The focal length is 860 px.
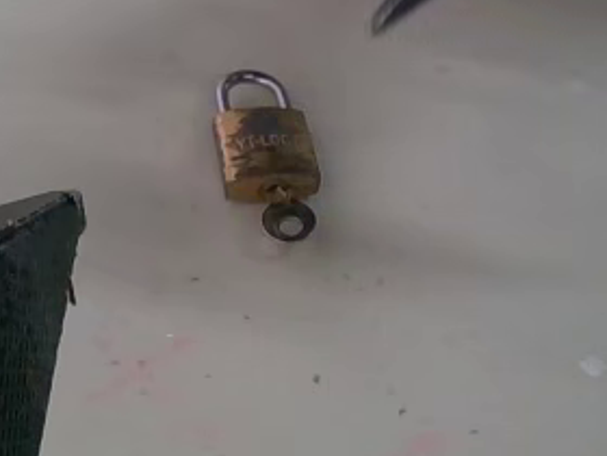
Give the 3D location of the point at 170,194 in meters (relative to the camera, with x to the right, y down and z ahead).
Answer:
(-0.030, -0.008, 0.190)

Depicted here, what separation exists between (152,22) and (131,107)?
35 mm

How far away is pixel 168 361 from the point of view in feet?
0.541

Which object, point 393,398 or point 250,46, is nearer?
point 393,398

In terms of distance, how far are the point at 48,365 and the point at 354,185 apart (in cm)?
11.7

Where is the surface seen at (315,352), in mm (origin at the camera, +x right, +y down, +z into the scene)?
(2, 24, 171)

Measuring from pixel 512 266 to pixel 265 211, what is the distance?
56mm

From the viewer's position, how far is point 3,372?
3.01 inches

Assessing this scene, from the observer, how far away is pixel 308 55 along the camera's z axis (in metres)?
0.224

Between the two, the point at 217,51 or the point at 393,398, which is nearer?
the point at 393,398

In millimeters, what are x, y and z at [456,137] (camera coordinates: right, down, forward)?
(37, -22, 209)

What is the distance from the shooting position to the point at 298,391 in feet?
0.543

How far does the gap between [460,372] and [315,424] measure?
32 mm

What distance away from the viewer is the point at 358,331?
175 mm

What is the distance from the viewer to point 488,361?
0.175 m

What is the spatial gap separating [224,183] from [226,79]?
0.034 m

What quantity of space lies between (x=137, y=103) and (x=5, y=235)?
0.131 m

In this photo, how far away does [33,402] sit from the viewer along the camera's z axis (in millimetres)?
84

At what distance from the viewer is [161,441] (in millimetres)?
153

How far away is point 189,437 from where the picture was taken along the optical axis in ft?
0.509
